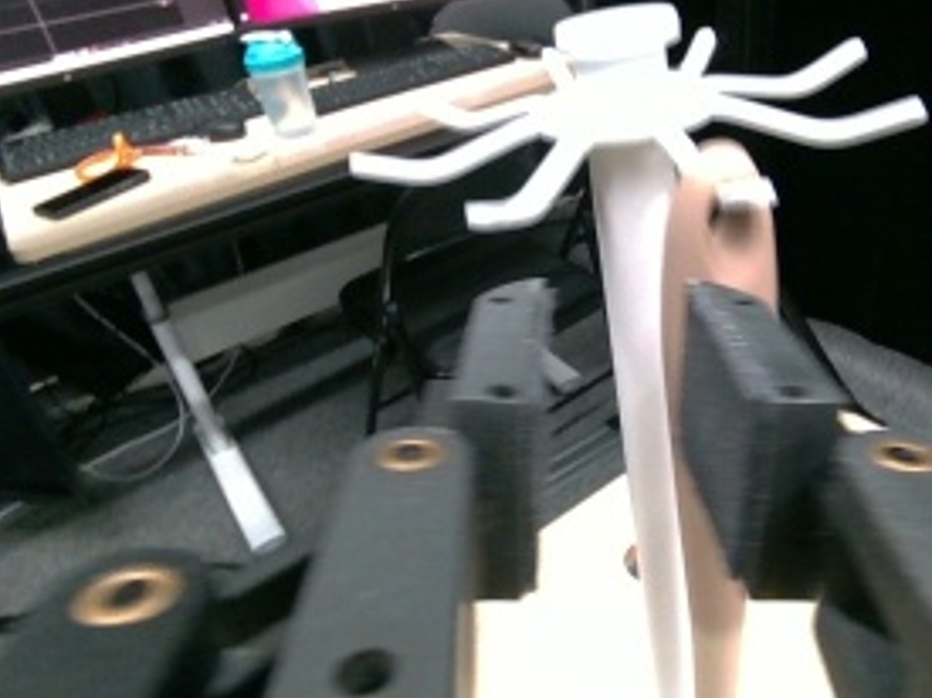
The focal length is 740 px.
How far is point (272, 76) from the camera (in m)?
1.184
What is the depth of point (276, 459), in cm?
170.3
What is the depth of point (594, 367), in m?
1.863
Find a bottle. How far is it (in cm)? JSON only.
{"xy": [272, 59], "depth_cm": 116.4}
